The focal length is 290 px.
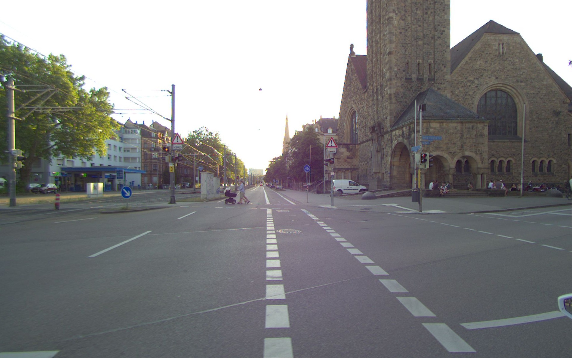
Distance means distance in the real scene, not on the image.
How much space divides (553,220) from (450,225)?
4.53 m

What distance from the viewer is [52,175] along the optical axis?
2348 inches

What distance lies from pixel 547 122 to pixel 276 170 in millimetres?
44561

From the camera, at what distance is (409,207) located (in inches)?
670

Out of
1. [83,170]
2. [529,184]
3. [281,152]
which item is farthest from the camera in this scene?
[83,170]

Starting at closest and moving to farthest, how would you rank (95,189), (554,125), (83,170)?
(95,189)
(554,125)
(83,170)

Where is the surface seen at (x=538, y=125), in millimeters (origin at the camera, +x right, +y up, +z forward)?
(30401, 6513, 35573)

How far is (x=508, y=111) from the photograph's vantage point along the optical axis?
1423 inches

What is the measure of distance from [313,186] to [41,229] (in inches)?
1573

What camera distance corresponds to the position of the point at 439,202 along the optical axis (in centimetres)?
1882

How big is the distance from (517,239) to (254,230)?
6.87 meters

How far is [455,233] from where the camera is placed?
27.2 feet

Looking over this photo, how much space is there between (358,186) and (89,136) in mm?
40821

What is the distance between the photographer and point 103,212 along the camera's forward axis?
12.6 meters

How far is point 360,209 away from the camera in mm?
16372

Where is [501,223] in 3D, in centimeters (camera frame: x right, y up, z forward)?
(753, -143, 1035)

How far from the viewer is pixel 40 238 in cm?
711

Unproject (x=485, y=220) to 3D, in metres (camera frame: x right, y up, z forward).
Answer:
(7.38, -1.43, 10.99)

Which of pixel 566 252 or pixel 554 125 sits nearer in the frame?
pixel 566 252

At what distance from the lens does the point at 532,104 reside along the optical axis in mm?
35531

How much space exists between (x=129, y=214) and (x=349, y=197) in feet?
54.7

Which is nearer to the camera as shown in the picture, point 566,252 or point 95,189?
point 566,252
